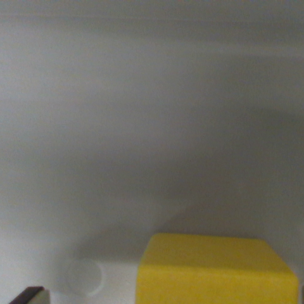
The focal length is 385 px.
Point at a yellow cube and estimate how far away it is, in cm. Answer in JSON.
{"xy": [217, 269], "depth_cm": 11.1}
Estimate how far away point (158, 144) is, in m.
0.15
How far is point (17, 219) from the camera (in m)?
0.15
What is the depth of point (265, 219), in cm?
14.8
